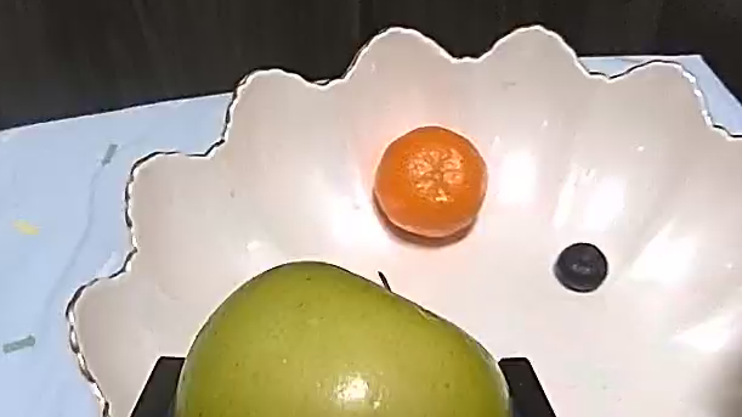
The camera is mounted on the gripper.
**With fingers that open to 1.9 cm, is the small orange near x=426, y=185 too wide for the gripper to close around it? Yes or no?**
yes

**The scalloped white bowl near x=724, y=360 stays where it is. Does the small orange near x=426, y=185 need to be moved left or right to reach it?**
right

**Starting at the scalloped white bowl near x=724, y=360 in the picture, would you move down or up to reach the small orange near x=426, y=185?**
up

